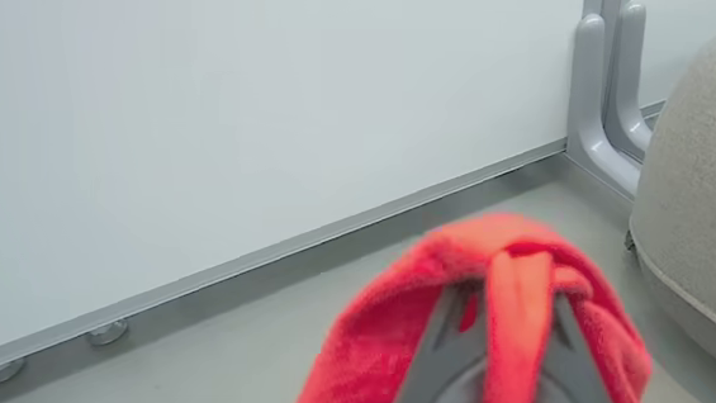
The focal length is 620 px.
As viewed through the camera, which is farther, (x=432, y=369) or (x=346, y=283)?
(x=346, y=283)

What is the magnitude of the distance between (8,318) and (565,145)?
610 mm

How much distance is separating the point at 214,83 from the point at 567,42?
0.387 metres

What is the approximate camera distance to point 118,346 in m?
0.677

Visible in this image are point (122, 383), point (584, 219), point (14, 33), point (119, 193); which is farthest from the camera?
point (584, 219)

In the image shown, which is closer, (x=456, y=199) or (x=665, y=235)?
(x=665, y=235)

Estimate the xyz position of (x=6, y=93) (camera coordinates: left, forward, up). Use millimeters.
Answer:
(244, 488, 76)

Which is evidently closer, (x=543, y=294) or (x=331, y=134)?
(x=543, y=294)

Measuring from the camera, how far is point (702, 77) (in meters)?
0.431

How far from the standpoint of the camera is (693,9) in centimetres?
74.6

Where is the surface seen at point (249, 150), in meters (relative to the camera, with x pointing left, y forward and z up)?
(0.094, 0.589, 0.046)

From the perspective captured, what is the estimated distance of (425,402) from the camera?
0.229 ft

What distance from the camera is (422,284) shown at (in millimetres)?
87

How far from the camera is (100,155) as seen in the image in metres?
0.537

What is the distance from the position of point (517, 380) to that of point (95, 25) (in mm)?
488

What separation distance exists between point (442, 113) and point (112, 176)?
316mm

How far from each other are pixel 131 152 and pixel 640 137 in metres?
0.575

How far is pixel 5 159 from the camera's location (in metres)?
0.511

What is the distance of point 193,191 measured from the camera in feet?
1.927

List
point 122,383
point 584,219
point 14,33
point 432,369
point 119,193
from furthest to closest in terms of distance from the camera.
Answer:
point 584,219
point 122,383
point 119,193
point 14,33
point 432,369

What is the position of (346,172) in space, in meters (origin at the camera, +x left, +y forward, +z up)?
(0.009, 0.647, 0.029)

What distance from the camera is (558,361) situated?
7.1 centimetres

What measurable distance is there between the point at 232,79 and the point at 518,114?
1.077 feet
